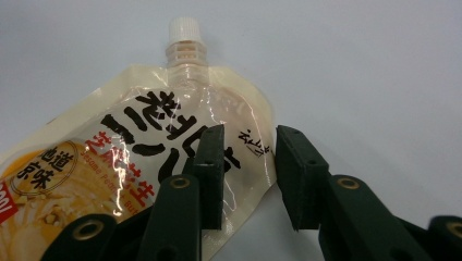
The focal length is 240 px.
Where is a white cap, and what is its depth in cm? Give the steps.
Pixel: (185, 32)
Edges: (168, 31), (198, 30)
Apparent size = sqrt((198 - 168)^2 + (31 - 30)^2) = 30 px
Actual size: about 1.6 cm
Distance from the camera = focal length * actual size / apparent size = 240 * 1.6 / 30 = 12.8 cm
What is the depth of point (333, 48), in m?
0.147
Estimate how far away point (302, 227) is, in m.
0.074
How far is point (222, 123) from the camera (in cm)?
9.6
